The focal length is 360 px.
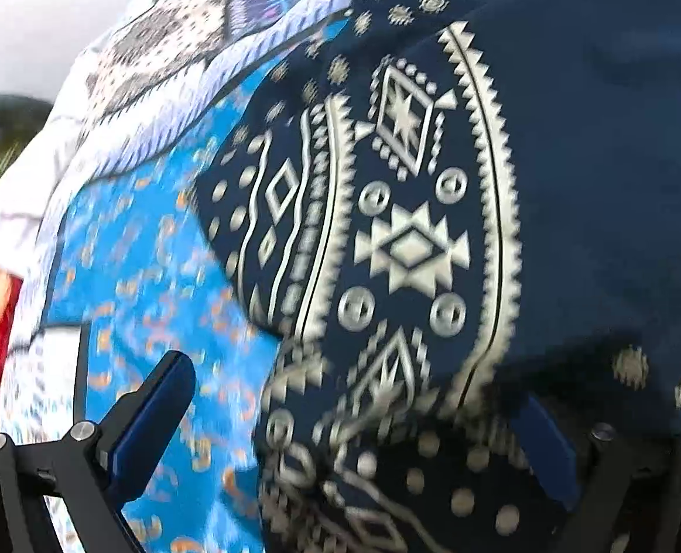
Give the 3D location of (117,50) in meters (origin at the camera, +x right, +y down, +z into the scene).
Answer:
(-0.281, -0.276, 0.317)

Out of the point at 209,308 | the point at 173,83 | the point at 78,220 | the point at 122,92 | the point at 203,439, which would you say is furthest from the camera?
the point at 122,92

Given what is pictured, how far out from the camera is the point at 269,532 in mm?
120

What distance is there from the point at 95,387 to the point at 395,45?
0.715 feet

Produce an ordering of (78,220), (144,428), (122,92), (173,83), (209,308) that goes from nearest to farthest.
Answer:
(144,428), (209,308), (78,220), (173,83), (122,92)

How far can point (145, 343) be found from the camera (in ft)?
0.541

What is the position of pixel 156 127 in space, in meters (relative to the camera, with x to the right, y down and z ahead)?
(-0.136, -0.106, 0.222)

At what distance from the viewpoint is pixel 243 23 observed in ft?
0.842

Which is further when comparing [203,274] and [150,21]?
[150,21]

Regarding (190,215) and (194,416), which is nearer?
(194,416)

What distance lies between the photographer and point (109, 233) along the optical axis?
0.653 ft

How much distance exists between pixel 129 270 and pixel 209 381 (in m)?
0.086

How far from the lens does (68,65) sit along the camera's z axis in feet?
2.926

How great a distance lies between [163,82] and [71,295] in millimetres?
201

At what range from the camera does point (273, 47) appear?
0.176 meters

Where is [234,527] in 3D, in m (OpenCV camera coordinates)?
(-0.048, 0.115, 0.129)

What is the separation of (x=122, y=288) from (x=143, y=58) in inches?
11.03

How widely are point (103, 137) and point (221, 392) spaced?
0.885 ft

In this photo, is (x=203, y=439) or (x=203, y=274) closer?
(x=203, y=439)

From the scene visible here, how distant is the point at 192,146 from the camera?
0.659 ft

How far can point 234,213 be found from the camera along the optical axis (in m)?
0.160

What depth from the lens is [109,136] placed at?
0.259m
